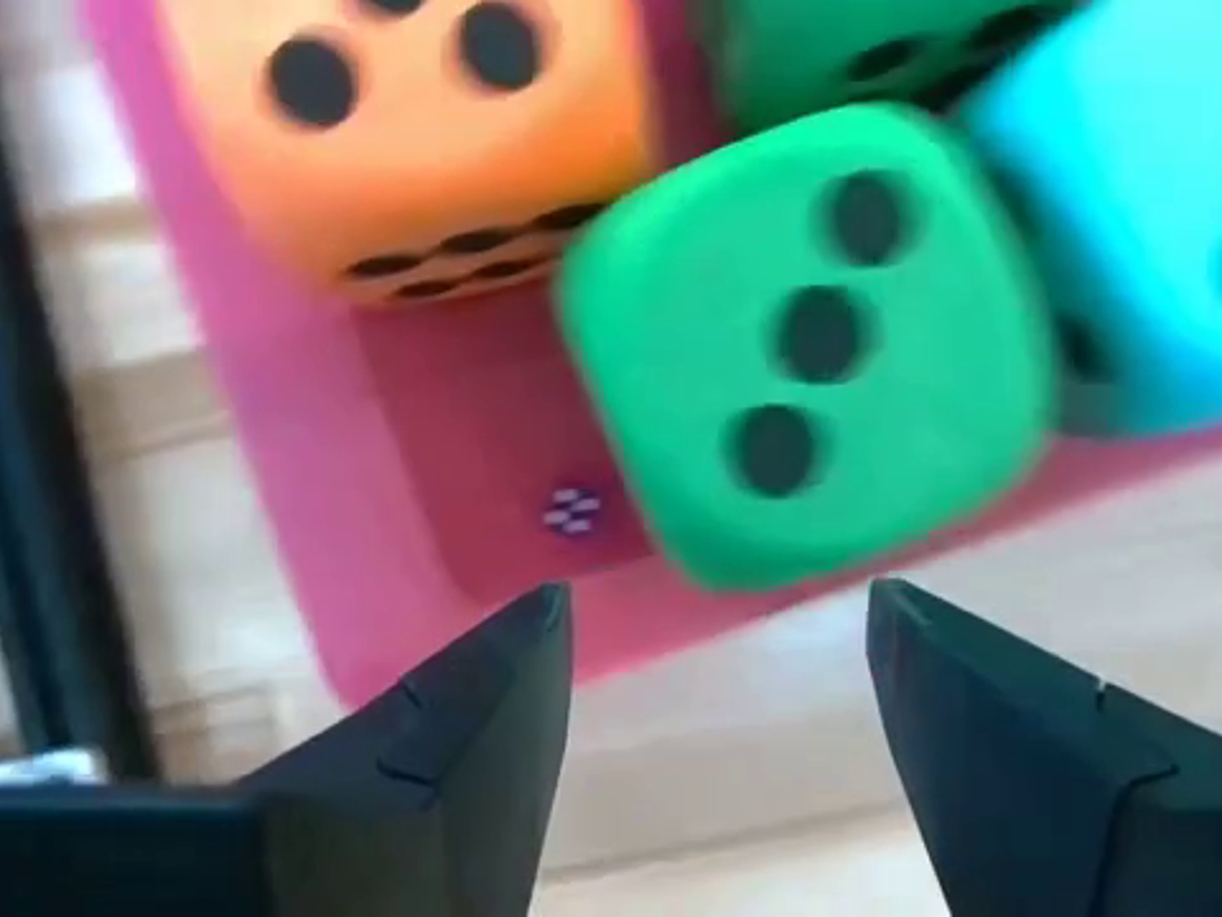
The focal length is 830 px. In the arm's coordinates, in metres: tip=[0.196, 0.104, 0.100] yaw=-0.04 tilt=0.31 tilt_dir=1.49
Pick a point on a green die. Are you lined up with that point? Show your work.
Green die: pixel (805, 314)
Going straight down, the gripper lands at: (705, 562)
Error right in the image ≈ 0.017 m
Error up in the image ≈ 0.045 m
Image right, in the arm's axes = (cos(yaw), sin(yaw)) = (cos(-0.04), sin(-0.04)) = (0.999, -0.040)
Image up, in the arm's axes = (-sin(yaw), cos(yaw)) = (0.040, 0.999)
Move = error right * image right + error up * image up = 0.017 * (0.999, -0.040) + 0.045 * (0.040, 0.999) = (0.019, 0.044) m
New position = tip + move = (0.196, 0.104) + (0.019, 0.044) = (0.215, 0.148) m
Length of the move = sqrt(0.019^2 + 0.044^2) = 0.048 m
Lined up (within 0.02 m)? 0.048 >= 0.02, so no
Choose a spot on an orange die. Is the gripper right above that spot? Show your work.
Orange die: pixel (426, 128)
Going straight down, the gripper lands at: (705, 562)
Error right in the image ≈ -0.048 m
Error up in the image ≈ 0.075 m
Image right, in the arm's axes = (cos(yaw), sin(yaw)) = (cos(-0.04), sin(-0.04)) = (0.999, -0.040)
Image up, in the arm's axes = (-sin(yaw), cos(yaw)) = (0.040, 0.999)
Move = error right * image right + error up * image up = -0.048 * (0.999, -0.040) + 0.075 * (0.040, 0.999) = (-0.045, 0.077) m
New position = tip + move = (0.196, 0.104) + (-0.045, 0.077) = (0.151, 0.181) m
Length of the move = sqrt((-0.045)^2 + 0.077^2) = 0.089 m
Lined up (within 0.02 m)? 0.089 >= 0.02, so no
